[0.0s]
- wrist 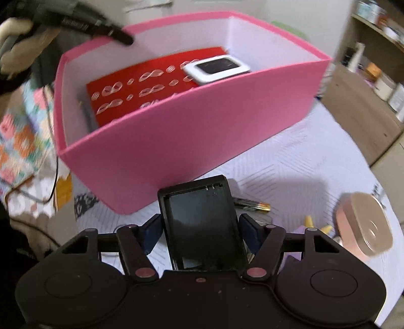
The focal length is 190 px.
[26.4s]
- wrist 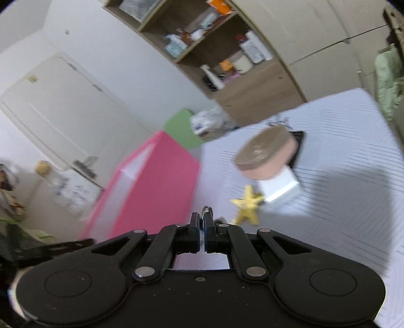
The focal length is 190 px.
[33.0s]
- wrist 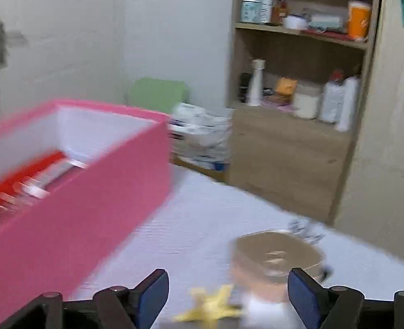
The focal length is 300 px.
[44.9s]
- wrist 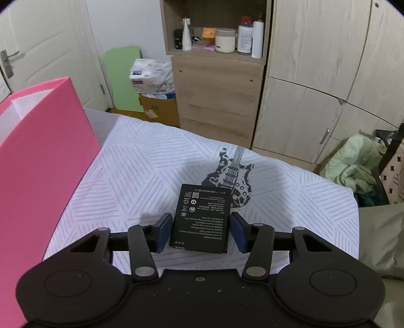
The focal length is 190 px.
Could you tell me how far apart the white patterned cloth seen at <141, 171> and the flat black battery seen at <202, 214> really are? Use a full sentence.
Between the white patterned cloth seen at <141, 171> and the flat black battery seen at <202, 214>, the distance is 10.0 cm.
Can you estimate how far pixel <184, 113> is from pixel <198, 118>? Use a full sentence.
The estimated distance from pixel <184, 113> to pixel <198, 118> is 8.3 cm.
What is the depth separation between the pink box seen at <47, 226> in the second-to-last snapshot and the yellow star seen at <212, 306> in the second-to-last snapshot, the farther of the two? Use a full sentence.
The difference in camera distance, the yellow star seen at <212, 306> in the second-to-last snapshot minus the pink box seen at <47, 226> in the second-to-last snapshot, is 3.3 cm.
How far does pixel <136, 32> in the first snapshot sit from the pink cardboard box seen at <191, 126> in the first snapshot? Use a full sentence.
Taking depth into account, the pink cardboard box seen at <191, 126> in the first snapshot and pixel <136, 32> in the first snapshot are 20.7 cm apart.
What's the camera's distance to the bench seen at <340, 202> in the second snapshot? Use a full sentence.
Measured from the camera, the bench seen at <340, 202> in the second snapshot is 14.1 cm away.
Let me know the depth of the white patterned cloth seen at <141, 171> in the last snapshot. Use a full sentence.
The camera is separated from the white patterned cloth seen at <141, 171> in the last snapshot by 19.9 cm.
